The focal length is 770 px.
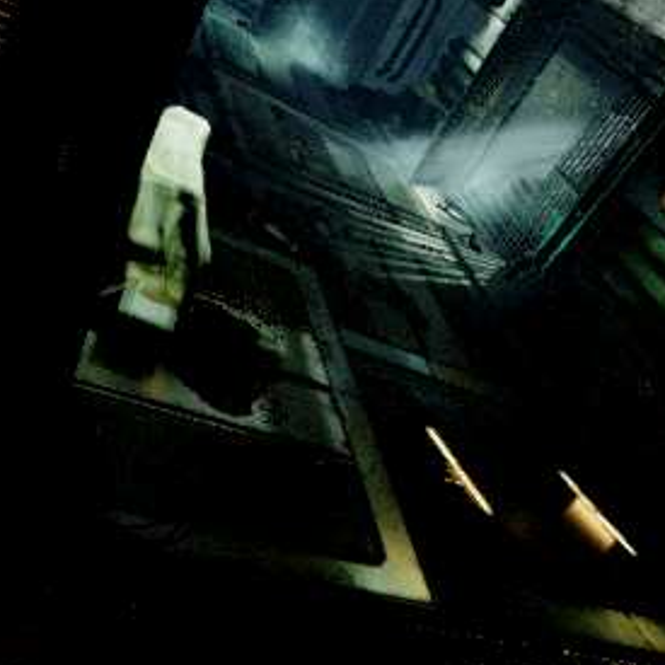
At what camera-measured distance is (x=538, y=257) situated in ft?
38.1

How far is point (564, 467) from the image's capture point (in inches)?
292

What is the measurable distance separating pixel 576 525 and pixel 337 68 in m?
14.6

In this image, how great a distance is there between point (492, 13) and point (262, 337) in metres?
12.3

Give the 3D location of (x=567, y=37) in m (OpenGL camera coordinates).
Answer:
(3.79, 4.64, -13.53)

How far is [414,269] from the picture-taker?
1026 centimetres

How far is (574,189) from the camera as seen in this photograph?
39.4ft

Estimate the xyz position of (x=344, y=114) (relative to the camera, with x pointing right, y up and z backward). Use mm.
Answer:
(203, 3871, -15031)

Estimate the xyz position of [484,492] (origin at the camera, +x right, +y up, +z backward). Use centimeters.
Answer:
(116, -125, -584)

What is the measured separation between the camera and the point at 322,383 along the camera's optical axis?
17.4ft

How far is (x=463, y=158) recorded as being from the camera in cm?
1477

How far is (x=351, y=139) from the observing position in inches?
548

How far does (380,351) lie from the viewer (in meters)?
7.80

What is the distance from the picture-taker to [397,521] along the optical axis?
14.7 ft
